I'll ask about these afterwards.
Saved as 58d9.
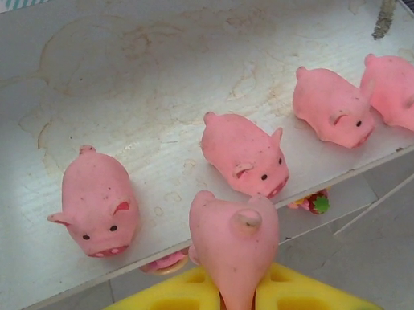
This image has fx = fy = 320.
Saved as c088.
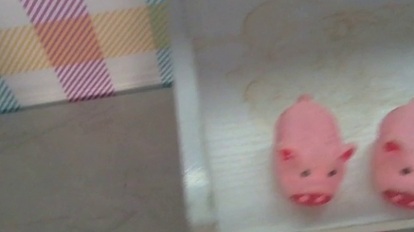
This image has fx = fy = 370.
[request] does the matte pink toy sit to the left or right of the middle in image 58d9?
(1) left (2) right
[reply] 1
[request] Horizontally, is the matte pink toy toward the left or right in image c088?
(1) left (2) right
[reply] 2
